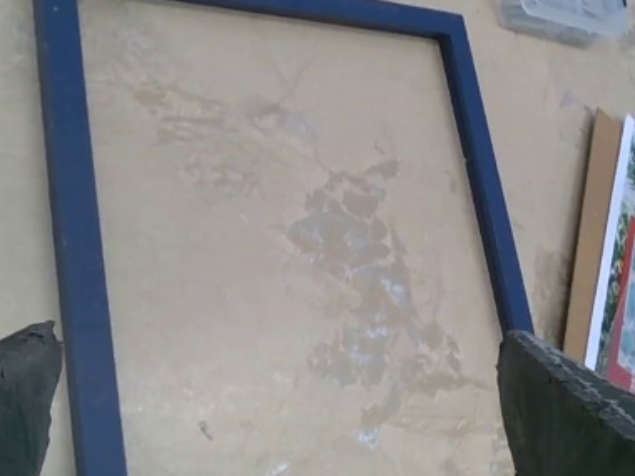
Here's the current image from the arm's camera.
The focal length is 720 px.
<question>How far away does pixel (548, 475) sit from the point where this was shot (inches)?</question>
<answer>The camera is 4.5 inches from pixel (548, 475).</answer>
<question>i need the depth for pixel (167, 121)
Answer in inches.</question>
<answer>Approximately 17.3 inches.</answer>
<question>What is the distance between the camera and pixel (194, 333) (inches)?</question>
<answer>16.4 inches.</answer>
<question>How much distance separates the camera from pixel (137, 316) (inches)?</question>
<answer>About 15.8 inches from the camera.</answer>
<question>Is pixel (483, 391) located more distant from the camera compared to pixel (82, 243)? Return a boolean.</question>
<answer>True</answer>
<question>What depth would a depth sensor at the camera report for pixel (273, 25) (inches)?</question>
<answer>Approximately 19.8 inches.</answer>
